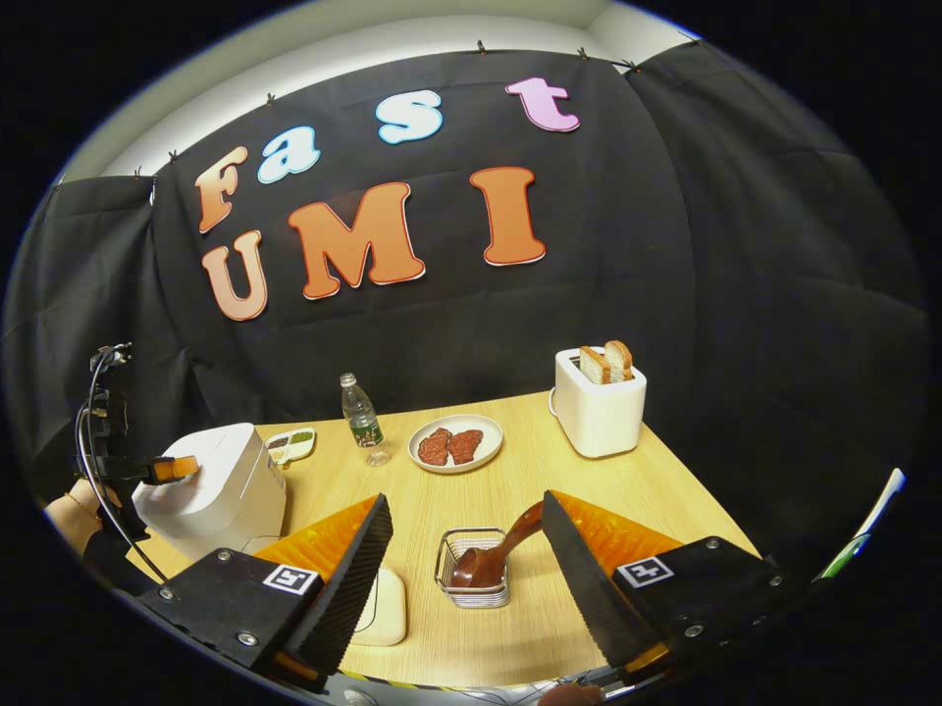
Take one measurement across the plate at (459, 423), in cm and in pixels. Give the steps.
Actual span ≈ 20.1 cm
Edge pixels: (409, 455), (502, 432)
Span in the image = √((502 − 409)² + (455 − 432)²) = 96 px
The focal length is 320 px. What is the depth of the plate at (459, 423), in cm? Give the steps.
Depth = focal length × actual span / span in the image = 320 × 20.1 / 96 = 67.0 cm
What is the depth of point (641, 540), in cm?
8.3
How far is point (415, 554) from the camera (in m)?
0.36
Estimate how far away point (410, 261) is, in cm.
76.7
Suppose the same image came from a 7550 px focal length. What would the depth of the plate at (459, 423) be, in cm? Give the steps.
Depth = focal length × actual span / span in the image = 7550 × 20.1 / 96 = 1580.8 cm
